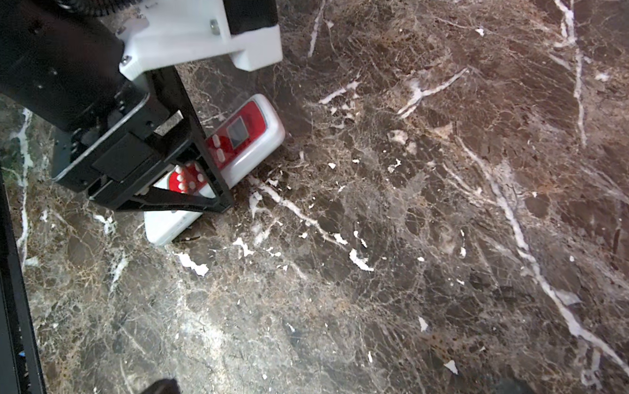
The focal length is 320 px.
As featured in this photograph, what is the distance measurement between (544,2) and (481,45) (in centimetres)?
6.9

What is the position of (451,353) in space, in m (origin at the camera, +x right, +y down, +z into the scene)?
(0.087, 0.093, 0.189)

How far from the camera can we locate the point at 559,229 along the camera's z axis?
0.663ft

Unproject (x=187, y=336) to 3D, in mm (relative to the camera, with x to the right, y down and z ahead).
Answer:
(-94, 98, 236)

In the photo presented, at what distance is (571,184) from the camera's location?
211 mm

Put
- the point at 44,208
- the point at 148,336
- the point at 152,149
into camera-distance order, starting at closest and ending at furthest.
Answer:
the point at 152,149, the point at 148,336, the point at 44,208

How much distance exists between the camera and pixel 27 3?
0.148m

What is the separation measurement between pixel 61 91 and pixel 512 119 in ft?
0.945

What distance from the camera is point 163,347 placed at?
0.778ft

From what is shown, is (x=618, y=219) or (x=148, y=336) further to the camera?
(x=148, y=336)

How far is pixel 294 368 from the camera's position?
20.8 cm

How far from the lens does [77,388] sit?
24.1cm

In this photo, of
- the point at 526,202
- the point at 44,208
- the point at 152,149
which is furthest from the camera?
the point at 44,208

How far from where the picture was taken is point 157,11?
0.179 meters

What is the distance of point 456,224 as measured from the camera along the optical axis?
0.721 ft

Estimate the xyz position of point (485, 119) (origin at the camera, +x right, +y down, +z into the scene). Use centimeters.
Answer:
(13.7, -5.7, 24.7)

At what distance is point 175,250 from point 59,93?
0.137 m

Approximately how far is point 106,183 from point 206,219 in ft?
0.324

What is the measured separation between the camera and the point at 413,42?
0.295 meters

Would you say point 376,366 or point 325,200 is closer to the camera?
point 376,366

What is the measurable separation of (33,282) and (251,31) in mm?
283

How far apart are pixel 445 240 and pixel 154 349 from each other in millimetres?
228

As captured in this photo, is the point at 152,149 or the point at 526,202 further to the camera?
the point at 526,202
